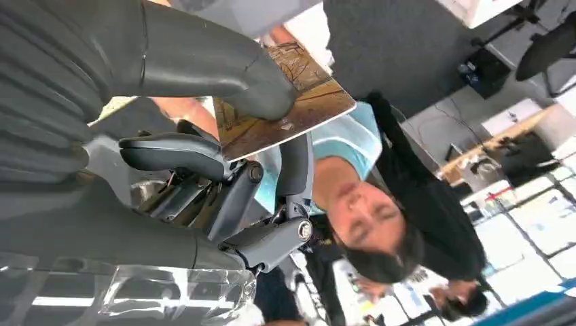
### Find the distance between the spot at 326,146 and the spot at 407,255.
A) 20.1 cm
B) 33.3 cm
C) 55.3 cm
B) 33.3 cm

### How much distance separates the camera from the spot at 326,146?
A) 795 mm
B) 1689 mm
A) 795 mm

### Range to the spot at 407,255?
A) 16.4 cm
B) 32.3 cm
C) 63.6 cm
C) 63.6 cm

